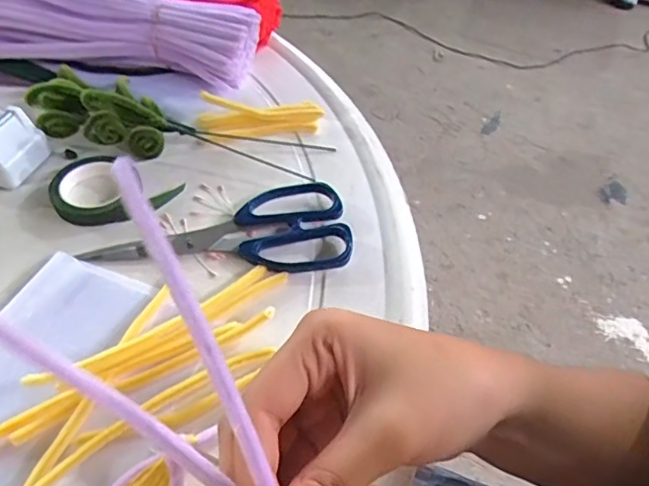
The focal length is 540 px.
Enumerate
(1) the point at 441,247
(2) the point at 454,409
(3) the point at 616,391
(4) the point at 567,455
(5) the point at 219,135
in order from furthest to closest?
(1) the point at 441,247 → (5) the point at 219,135 → (3) the point at 616,391 → (4) the point at 567,455 → (2) the point at 454,409

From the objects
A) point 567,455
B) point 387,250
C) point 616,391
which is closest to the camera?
point 567,455

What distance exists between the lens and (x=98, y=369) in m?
0.28

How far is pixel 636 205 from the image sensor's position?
58.85 inches

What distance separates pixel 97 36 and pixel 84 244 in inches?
8.35

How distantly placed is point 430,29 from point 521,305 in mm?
1262

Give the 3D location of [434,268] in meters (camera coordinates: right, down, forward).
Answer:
(0.266, 0.063, 1.323)

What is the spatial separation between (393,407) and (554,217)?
55.05 inches

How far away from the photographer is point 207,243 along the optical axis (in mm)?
361

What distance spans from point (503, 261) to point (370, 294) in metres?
1.09

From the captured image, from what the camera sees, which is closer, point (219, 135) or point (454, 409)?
point (454, 409)

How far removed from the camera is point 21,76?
480 mm

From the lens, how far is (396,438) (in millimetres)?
194

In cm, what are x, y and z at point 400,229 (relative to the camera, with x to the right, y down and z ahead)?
(5.4, -1.0, 38.7)

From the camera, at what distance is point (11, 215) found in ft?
1.22

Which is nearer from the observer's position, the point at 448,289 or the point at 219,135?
the point at 219,135

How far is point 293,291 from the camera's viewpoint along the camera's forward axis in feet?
1.13

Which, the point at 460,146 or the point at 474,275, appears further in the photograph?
the point at 460,146

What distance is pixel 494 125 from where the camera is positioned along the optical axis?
5.601 feet

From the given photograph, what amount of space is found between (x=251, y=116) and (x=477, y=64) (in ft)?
5.57

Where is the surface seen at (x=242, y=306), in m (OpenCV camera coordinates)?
(-0.050, 0.038, 0.332)

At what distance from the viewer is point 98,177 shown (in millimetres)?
402

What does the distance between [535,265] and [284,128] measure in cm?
106.6
